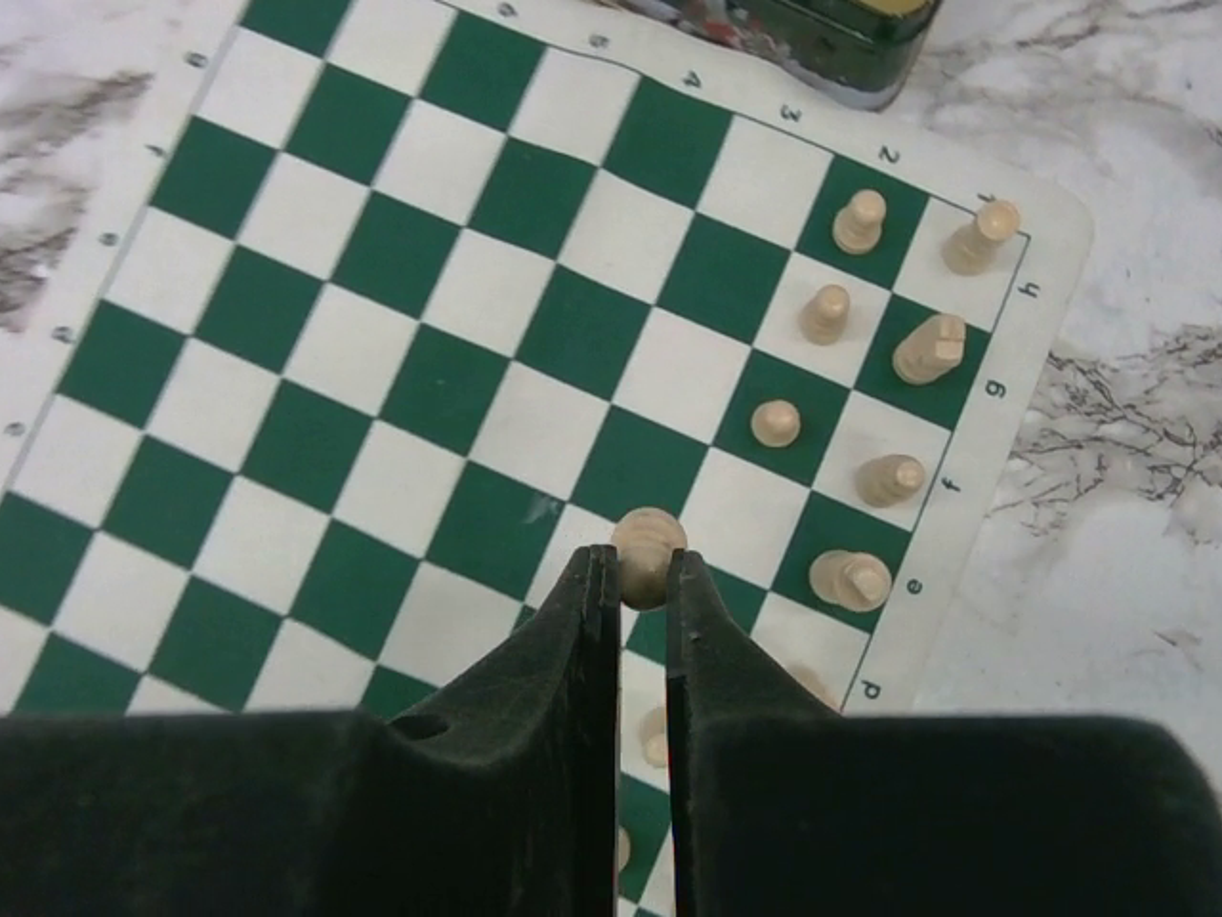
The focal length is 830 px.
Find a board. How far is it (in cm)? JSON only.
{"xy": [417, 339], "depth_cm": 28.9}
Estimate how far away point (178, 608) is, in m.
0.28
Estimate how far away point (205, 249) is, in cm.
29.4
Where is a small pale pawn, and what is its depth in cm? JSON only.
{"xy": [646, 558], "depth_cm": 13.8}
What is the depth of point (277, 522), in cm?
28.4
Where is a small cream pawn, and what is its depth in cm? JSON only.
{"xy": [990, 230], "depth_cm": 25.7}
